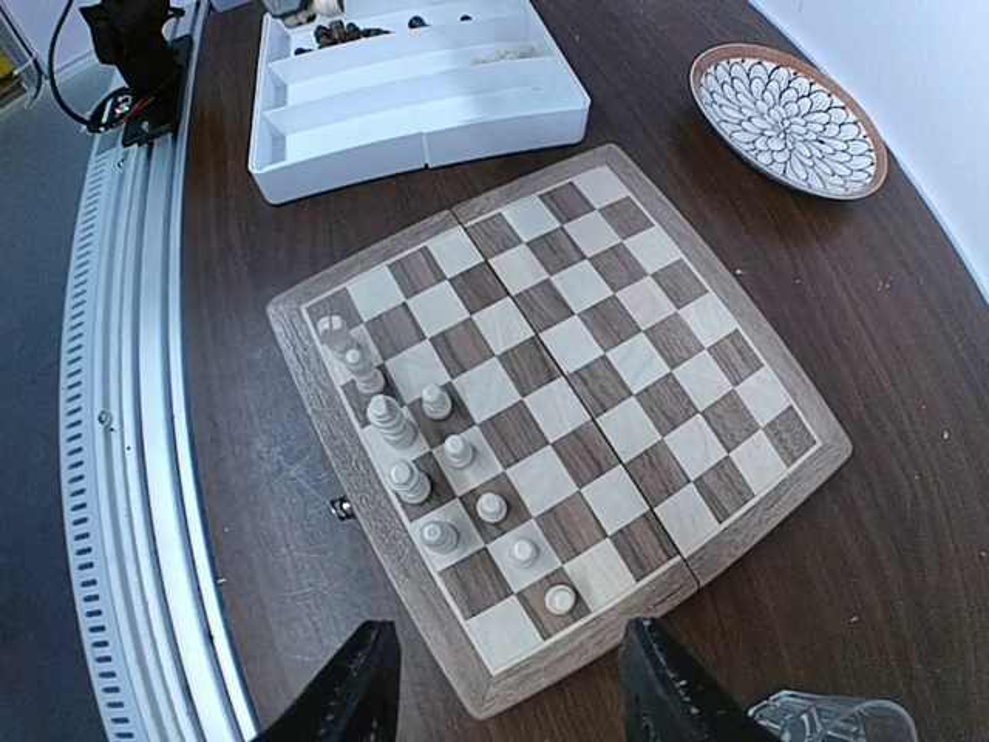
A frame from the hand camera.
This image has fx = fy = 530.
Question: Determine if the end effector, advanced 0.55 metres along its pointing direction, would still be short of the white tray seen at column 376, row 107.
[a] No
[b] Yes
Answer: a

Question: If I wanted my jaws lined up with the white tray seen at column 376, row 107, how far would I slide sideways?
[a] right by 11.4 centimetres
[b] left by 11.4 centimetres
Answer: b

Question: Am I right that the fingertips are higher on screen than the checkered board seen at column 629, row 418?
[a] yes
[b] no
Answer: b

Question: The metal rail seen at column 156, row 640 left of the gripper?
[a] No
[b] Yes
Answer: b

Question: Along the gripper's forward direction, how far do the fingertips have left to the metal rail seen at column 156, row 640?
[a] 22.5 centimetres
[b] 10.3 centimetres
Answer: b

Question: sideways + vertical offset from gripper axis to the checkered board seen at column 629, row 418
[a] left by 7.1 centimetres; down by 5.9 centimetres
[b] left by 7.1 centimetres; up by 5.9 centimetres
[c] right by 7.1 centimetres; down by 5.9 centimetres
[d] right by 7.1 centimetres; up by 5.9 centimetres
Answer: c

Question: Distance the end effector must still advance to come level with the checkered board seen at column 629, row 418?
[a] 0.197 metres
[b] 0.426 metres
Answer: a

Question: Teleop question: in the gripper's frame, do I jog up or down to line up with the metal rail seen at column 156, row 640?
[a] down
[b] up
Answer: a

